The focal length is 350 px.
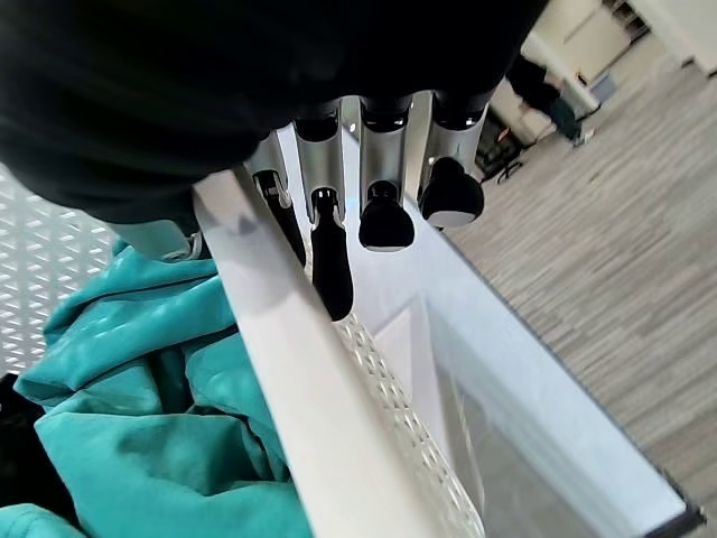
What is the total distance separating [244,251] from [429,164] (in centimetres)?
6.9

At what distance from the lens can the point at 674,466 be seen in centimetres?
86.7

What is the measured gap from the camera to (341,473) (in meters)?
0.058

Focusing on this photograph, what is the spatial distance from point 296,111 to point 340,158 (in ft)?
0.223

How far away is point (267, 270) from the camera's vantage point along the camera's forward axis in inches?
3.09

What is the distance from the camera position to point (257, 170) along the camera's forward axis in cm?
11.4

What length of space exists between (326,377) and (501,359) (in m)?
0.720

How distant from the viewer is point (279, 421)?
63 millimetres

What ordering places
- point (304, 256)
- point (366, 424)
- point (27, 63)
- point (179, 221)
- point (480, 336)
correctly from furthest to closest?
point (480, 336)
point (304, 256)
point (179, 221)
point (366, 424)
point (27, 63)

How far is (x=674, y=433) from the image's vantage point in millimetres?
921

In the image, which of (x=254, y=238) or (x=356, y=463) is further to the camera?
(x=254, y=238)

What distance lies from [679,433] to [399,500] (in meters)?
1.279

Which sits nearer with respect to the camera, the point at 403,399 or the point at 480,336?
the point at 403,399

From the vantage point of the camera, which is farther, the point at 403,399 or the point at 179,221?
the point at 403,399

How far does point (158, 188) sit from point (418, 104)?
3.77 inches

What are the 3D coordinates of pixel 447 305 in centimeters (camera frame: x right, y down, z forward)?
(22.9, 4.3, 75.4)

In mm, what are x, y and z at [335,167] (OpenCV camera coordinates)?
(-2, -43, 130)

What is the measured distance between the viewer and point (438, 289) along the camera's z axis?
0.776m

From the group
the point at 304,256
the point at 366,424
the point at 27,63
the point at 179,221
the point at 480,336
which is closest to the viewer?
the point at 27,63

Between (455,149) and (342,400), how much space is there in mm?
85

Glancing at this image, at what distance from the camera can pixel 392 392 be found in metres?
0.144

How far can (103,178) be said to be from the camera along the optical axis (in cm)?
5.6

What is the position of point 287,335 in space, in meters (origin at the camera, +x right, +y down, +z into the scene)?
(-0.011, 0.010, 0.070)
